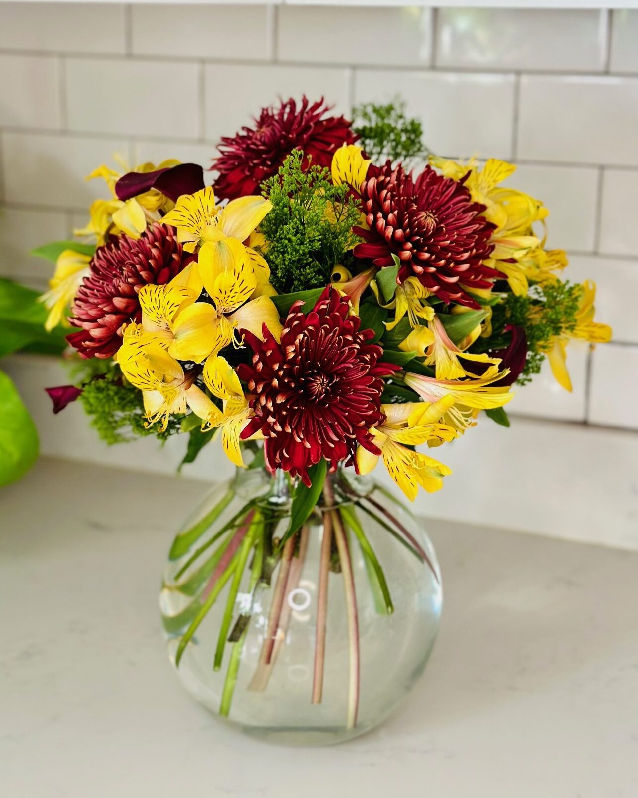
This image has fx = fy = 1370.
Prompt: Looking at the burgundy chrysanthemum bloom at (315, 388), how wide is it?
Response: 0.109 m.

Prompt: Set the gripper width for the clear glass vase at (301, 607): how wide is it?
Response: 0.187 m.

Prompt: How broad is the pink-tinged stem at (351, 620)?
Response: 0.007 m.

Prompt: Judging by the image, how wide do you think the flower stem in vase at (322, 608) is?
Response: 0.007 m.

